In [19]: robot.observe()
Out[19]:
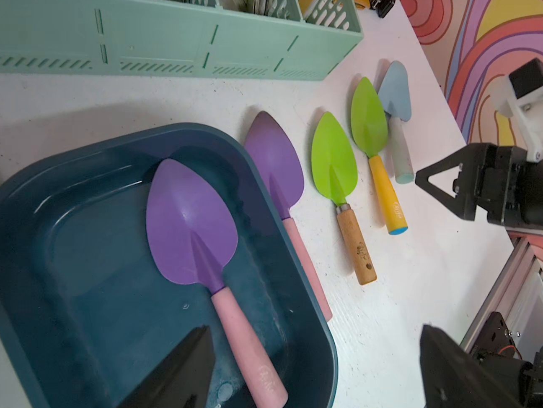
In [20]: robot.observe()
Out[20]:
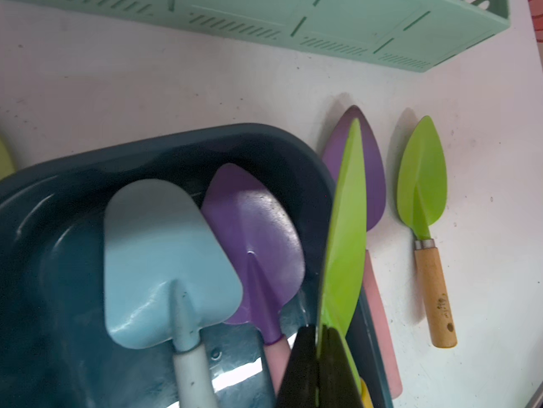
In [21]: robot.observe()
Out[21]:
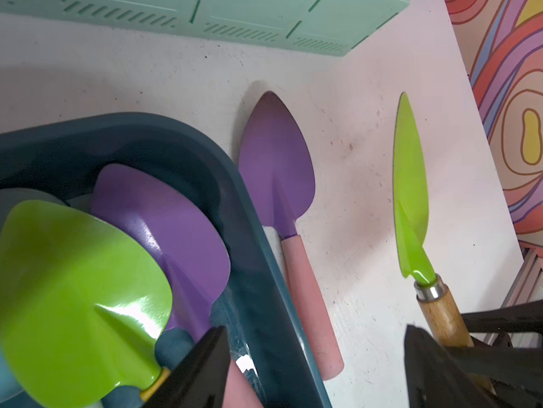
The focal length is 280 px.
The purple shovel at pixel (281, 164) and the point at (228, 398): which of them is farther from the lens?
Measured from the camera, the farther of the purple shovel at pixel (281, 164) and the point at (228, 398) is the purple shovel at pixel (281, 164).

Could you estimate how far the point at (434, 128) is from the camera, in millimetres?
From the viewpoint of this photo, the point at (434, 128) is 360 millimetres away.

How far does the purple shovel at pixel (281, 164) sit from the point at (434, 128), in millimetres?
In the real scene, the point at (434, 128) and the purple shovel at pixel (281, 164) are separated by 259 millimetres, point to point.

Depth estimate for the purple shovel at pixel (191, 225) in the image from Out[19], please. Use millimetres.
The camera is separated from the purple shovel at pixel (191, 225) in the image from Out[19] by 267 millimetres.

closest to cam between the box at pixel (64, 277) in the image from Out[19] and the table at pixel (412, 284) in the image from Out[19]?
Of the box at pixel (64, 277) in the image from Out[19] and the table at pixel (412, 284) in the image from Out[19], the camera is closer to the box.

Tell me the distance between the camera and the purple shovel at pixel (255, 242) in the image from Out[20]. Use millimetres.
The z-distance from the camera to the purple shovel at pixel (255, 242) in the image from Out[20] is 202 millimetres.

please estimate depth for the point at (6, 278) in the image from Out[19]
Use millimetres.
Relative to the camera, the point at (6, 278) in the image from Out[19] sits at a depth of 193 millimetres.

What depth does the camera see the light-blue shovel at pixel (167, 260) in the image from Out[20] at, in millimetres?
The light-blue shovel at pixel (167, 260) in the image from Out[20] is at a depth of 177 millimetres.

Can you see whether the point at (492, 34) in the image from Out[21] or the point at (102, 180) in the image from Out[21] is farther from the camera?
Out of the point at (492, 34) in the image from Out[21] and the point at (102, 180) in the image from Out[21], the one further from the camera is the point at (492, 34) in the image from Out[21].

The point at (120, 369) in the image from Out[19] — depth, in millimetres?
Relative to the camera, the point at (120, 369) in the image from Out[19] sits at a depth of 239 millimetres.

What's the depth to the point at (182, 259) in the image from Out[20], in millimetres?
Along the camera's viewing axis, the point at (182, 259) in the image from Out[20] is 179 millimetres out.

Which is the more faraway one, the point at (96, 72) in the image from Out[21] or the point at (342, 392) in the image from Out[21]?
Of the point at (96, 72) in the image from Out[21] and the point at (342, 392) in the image from Out[21], the one farther from the camera is the point at (342, 392) in the image from Out[21].

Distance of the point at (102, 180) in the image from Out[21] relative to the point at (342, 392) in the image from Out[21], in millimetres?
Straight-line distance, the point at (342, 392) in the image from Out[21] to the point at (102, 180) in the image from Out[21]: 252 millimetres.

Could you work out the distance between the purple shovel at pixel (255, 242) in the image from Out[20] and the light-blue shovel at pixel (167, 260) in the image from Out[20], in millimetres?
distance from the purple shovel at pixel (255, 242) in the image from Out[20] to the light-blue shovel at pixel (167, 260) in the image from Out[20] is roughly 55 millimetres

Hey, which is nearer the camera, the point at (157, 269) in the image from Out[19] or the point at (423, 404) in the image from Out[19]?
Looking at the point at (157, 269) in the image from Out[19] and the point at (423, 404) in the image from Out[19], the camera sits closer to the point at (157, 269) in the image from Out[19].

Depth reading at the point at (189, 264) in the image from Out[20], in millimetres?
The point at (189, 264) in the image from Out[20] lies at roughly 181 millimetres from the camera.

